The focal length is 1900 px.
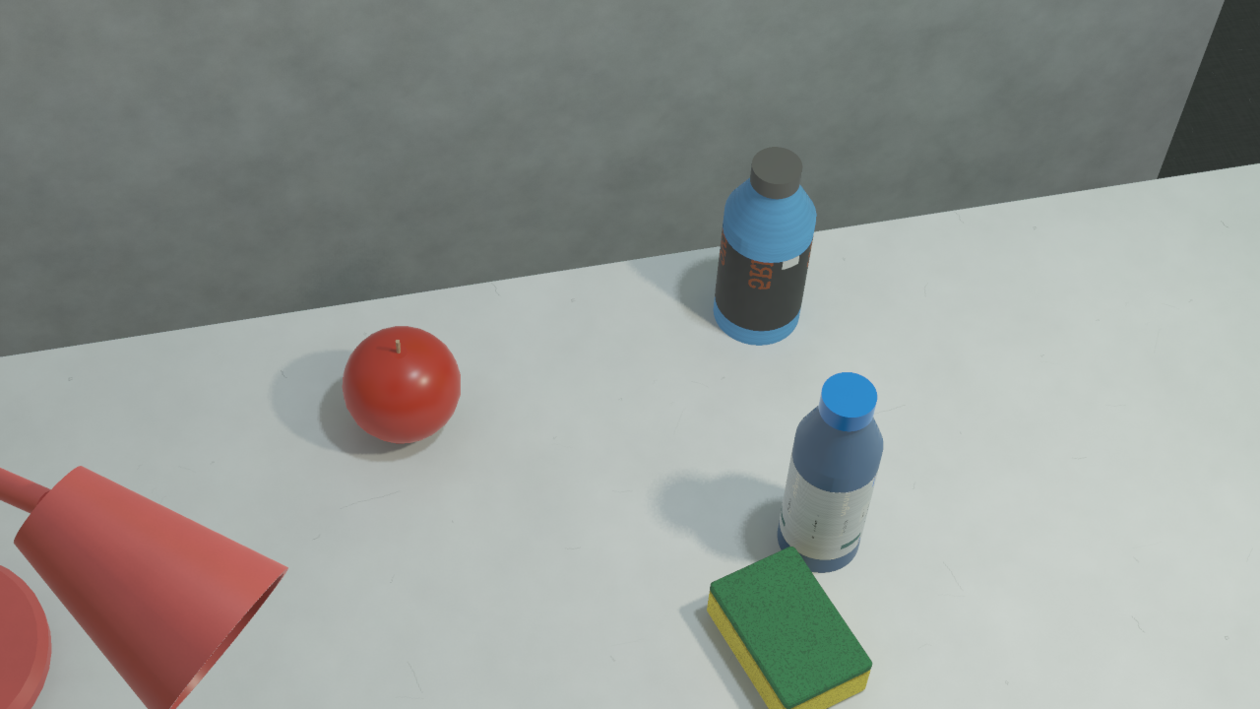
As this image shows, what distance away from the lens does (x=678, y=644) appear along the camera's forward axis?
108.3cm

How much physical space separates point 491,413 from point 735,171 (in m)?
0.642

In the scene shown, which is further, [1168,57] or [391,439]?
[1168,57]

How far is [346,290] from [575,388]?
623mm

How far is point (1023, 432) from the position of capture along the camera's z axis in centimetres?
118.1

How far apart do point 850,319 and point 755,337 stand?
67 mm

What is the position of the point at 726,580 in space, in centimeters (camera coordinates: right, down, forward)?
(5.5, 12.7, 107.4)

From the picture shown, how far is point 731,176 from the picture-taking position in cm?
175.9

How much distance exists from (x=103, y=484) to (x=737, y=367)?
53.0 centimetres

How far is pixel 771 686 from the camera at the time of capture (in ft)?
3.421

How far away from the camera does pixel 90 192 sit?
5.211 ft

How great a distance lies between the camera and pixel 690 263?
125.3cm

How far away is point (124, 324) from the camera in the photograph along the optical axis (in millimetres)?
1730

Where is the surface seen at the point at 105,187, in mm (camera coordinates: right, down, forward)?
(-437, -139, 1588)

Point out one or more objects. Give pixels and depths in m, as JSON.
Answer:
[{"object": "bottle", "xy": [832, 475], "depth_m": 1.034}]

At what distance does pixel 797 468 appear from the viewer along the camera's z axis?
3.452 ft

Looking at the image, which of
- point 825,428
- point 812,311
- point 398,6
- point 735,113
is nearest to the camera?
point 825,428

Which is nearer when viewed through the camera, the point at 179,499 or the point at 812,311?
the point at 179,499
